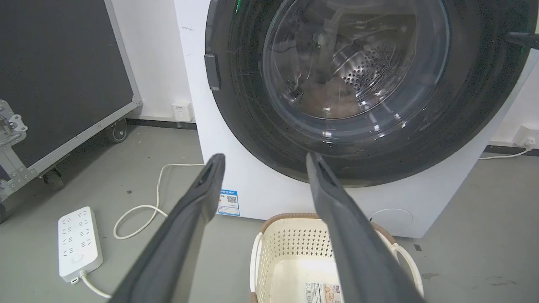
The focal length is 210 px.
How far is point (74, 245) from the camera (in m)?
0.559
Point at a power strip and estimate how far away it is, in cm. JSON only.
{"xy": [79, 246], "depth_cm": 55.6}
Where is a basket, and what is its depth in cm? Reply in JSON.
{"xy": [292, 269], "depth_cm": 52.8}
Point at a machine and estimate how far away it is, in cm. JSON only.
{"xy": [375, 83], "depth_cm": 39.7}
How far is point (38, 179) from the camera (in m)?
0.782
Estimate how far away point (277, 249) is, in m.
0.530
